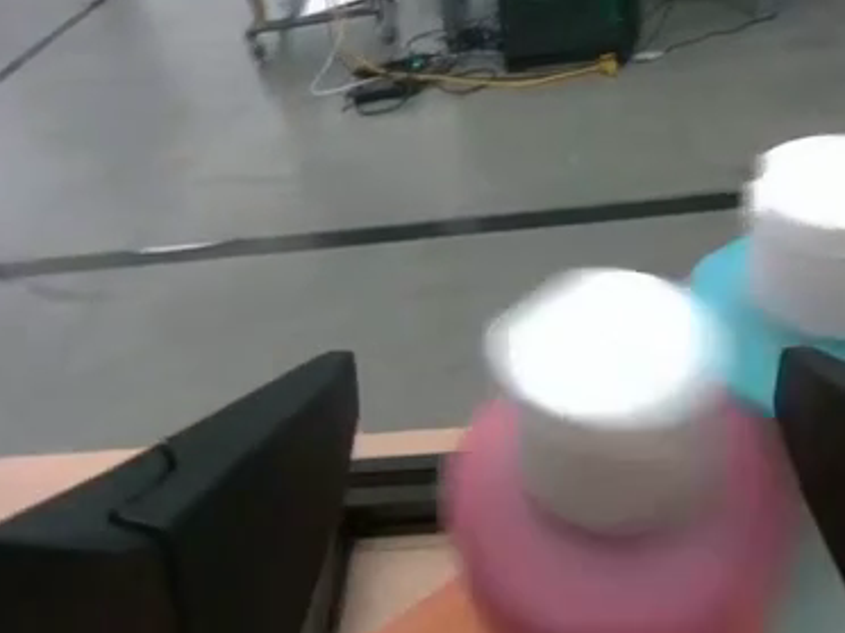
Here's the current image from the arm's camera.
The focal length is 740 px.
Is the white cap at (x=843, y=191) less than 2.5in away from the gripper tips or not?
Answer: yep
